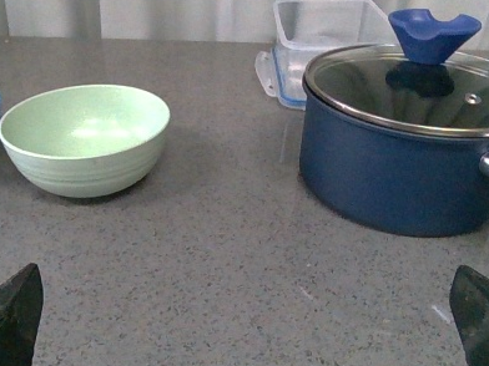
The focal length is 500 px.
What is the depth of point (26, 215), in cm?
37.5
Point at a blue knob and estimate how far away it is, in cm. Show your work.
Position in the image: (429, 41)
Edges: (435, 19), (435, 64)
Span in the image = 64 - 19 = 45 px
Physical span ~ 3.3 cm
Distance = focal length * physical span / span in the image = 500 * 3.3 / 45 = 36.7 cm
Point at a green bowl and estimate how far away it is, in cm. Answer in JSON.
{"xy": [89, 141], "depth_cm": 45.1}
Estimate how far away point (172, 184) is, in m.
0.41
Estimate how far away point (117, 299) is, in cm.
30.2
